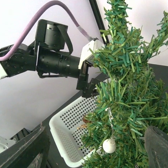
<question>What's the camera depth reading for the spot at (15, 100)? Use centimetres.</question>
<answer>In this image, the depth of the spot at (15, 100) is roughly 73.1cm.</answer>
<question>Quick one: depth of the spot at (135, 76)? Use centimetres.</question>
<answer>The spot at (135, 76) lies at roughly 15.0cm from the camera.</answer>
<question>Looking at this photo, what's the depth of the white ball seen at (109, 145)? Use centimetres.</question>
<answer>The camera sees the white ball seen at (109, 145) at a depth of 15.0cm.</answer>
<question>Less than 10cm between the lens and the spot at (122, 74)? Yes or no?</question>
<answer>No</answer>
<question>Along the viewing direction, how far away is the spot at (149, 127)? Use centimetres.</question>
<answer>Seen from the camera, the spot at (149, 127) lies at a depth of 8.6cm.</answer>
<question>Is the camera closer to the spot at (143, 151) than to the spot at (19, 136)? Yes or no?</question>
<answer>Yes</answer>
